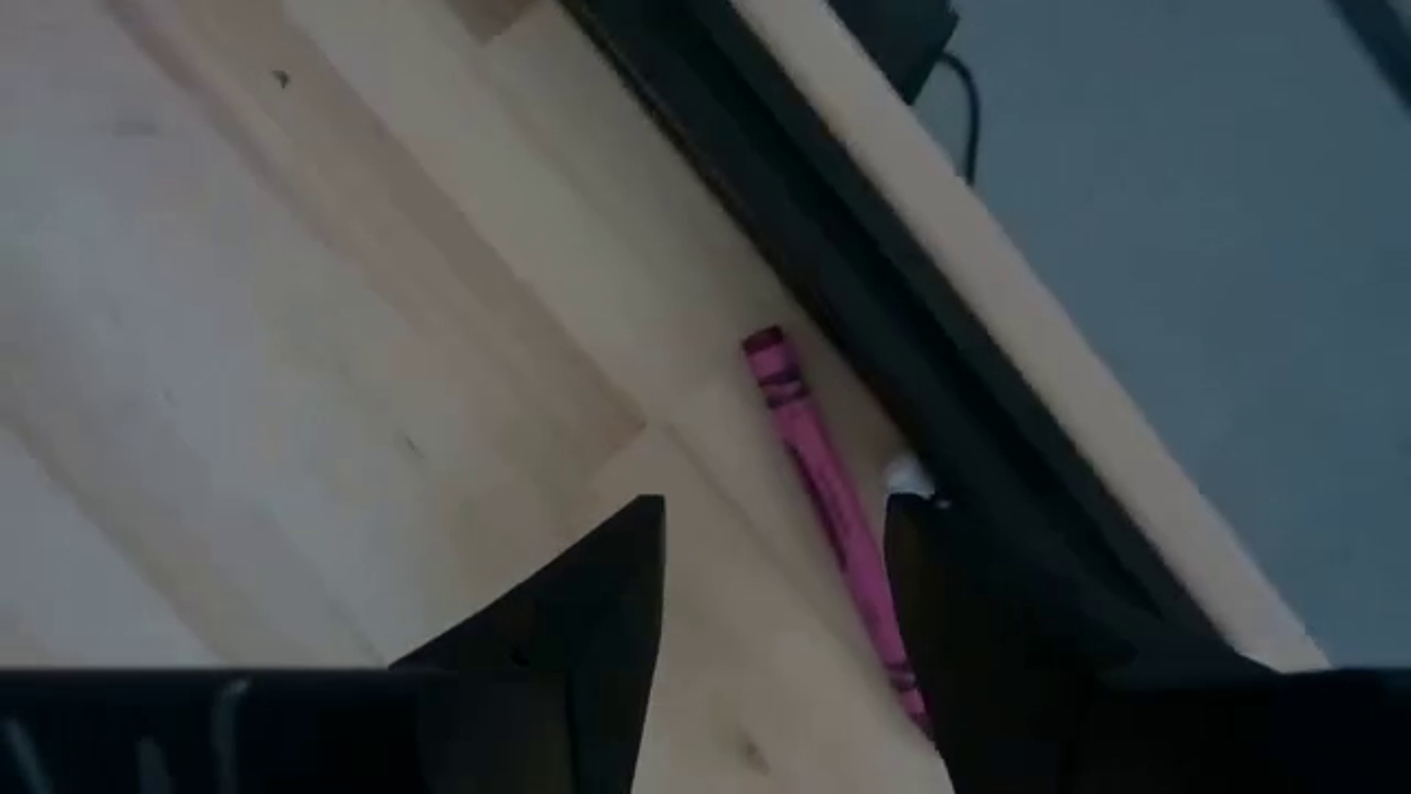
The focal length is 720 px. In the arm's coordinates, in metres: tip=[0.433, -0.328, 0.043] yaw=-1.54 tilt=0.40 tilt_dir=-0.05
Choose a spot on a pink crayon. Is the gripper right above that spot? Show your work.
Pink crayon: pixel (821, 486)
Going straight down, the gripper lands at: (760, 497)
Error right in the image ≈ 0.011 m
Error up in the image ≈ 0.003 m
Image right, in the arm's axes = (cos(yaw), sin(yaw)) = (cos(-1.54), sin(-1.54)) = (0.031, -1.000)
Image up, in the arm's axes = (-sin(yaw), cos(yaw)) = (1.000, 0.031)
Move = error right · image right + error up · image up = 0.011 · (0.031, -1.000) + 0.003 · (1.000, 0.031) = (0.003, -0.011) m
Target = tip + move = (0.433, -0.328) + (0.003, -0.011) = (0.436, -0.339) m
Length of the move = √(0.003² + (-0.011)²) = 0.011 m
Lined up (within 0.02 m)? 0.011 < 0.02, so yes
